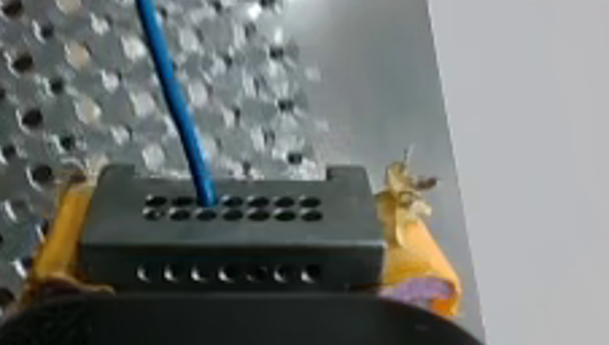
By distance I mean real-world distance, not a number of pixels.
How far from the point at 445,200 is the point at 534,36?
8.0 cm

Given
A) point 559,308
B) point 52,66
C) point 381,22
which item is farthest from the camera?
point 559,308

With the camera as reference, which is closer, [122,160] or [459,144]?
[122,160]

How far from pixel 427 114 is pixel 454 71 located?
0.024 m

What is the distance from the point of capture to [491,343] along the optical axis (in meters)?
0.338

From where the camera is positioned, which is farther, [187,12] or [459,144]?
[459,144]

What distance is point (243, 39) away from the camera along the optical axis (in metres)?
0.307

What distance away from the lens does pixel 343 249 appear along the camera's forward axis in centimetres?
10.9

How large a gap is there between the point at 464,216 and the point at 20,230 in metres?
0.174

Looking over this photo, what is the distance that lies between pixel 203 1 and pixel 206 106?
0.039 meters

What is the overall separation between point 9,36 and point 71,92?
0.029 meters

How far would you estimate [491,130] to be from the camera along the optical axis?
339mm

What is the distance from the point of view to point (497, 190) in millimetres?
340

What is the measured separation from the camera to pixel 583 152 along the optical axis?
35.0cm

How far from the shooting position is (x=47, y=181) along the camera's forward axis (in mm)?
286

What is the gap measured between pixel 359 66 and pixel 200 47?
0.063 metres

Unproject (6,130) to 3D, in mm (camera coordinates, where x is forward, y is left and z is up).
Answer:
(280, 105, 15)

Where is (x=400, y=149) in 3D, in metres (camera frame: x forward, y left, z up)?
(0.323, -0.037, 0.009)

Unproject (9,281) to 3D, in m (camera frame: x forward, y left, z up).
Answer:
(0.282, 0.105, -0.039)

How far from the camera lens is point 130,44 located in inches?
11.64

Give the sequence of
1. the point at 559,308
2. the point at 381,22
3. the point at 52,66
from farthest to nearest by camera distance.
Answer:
the point at 559,308, the point at 381,22, the point at 52,66

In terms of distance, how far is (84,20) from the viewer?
289 millimetres

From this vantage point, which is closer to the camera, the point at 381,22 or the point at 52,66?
the point at 52,66
